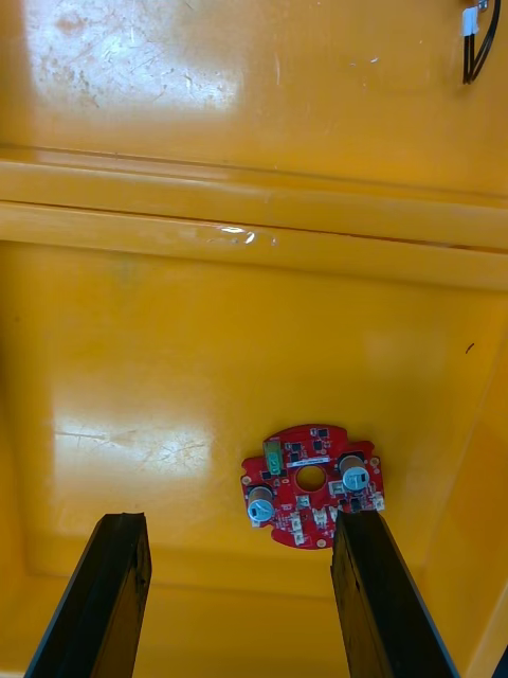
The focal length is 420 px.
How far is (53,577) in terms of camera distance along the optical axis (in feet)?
1.05

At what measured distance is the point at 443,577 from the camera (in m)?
0.29

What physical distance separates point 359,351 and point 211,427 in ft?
0.34

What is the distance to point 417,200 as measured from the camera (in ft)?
0.51

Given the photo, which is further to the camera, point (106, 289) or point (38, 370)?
point (38, 370)

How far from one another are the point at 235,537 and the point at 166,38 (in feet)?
1.02

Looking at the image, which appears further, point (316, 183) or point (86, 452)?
point (86, 452)

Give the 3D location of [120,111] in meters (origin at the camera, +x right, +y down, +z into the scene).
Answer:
(-0.062, -0.108, 0.206)

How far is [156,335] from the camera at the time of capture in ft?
0.81

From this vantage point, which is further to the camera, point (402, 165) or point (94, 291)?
point (94, 291)

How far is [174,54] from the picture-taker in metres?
0.20

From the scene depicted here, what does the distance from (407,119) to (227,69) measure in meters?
0.09

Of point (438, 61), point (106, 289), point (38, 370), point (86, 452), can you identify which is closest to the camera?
point (438, 61)

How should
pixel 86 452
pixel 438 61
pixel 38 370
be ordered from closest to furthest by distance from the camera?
pixel 438 61 → pixel 38 370 → pixel 86 452

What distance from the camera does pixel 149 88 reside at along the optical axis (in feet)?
0.66

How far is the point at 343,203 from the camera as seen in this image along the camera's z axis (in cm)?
15.7

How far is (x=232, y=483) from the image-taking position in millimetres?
284

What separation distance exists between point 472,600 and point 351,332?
182 mm

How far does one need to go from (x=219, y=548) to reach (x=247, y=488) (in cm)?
6.7

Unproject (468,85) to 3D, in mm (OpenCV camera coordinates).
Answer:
(108, -117, 197)

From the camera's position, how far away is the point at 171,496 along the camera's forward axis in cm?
29.0

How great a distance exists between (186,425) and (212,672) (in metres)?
0.17

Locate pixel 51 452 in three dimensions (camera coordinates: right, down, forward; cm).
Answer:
(-13.1, 8.4, 28.0)
